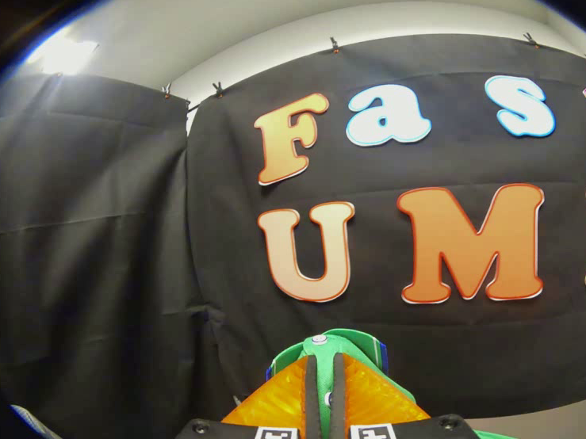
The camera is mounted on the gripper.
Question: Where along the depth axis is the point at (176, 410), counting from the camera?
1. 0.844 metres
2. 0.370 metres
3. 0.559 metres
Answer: 3

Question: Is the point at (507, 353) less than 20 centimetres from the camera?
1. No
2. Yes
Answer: 1

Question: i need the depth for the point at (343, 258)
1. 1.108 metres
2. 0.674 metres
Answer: 2

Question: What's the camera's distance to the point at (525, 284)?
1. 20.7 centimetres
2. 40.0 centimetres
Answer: 2

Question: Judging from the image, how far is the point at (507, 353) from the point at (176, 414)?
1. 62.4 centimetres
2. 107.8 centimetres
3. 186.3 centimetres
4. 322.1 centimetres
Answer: 2

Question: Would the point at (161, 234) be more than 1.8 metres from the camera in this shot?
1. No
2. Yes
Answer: 1

